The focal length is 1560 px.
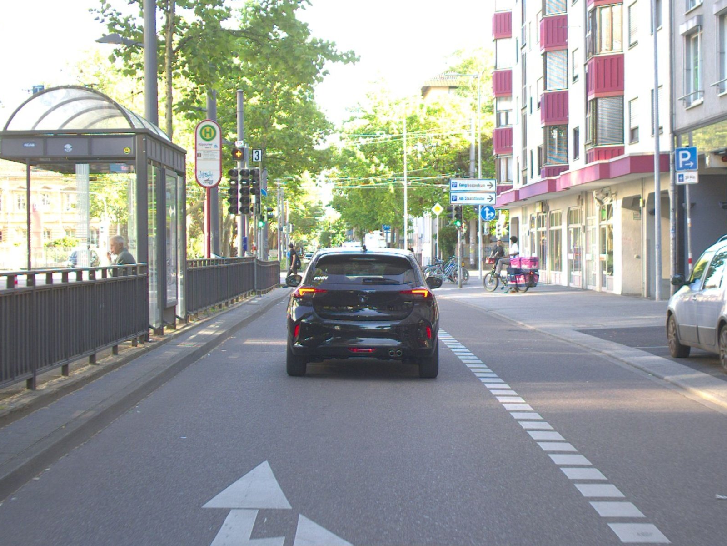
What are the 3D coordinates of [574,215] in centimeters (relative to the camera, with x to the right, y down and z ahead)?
(812, -220, 5980)

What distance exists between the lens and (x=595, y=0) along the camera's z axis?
177 feet

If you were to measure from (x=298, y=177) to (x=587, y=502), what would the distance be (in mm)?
45823

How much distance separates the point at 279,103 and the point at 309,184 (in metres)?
3.14

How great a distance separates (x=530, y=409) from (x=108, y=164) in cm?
992

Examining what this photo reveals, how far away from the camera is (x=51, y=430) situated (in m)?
11.0

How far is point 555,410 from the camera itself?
14.1m

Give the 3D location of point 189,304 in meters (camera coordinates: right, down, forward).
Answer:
(-2.50, 0.45, 22.39)

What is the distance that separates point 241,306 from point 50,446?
1887cm

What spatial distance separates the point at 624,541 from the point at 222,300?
63.7ft

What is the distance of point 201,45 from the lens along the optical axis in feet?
88.9

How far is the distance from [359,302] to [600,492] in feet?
23.2

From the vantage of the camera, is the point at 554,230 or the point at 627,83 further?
the point at 554,230

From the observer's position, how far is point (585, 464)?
35.2ft

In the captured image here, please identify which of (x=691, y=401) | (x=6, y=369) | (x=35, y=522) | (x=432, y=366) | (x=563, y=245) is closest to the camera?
(x=35, y=522)

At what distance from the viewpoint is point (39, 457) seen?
32.1 ft

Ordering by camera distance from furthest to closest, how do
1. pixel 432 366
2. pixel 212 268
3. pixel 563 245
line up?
pixel 563 245 → pixel 212 268 → pixel 432 366

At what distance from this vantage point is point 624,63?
46.7m

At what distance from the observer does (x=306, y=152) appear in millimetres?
53612

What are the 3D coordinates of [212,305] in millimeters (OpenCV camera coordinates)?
(-2466, 524, 25549)

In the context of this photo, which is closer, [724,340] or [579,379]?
[579,379]

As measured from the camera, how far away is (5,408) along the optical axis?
11.2m

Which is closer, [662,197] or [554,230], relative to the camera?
[662,197]
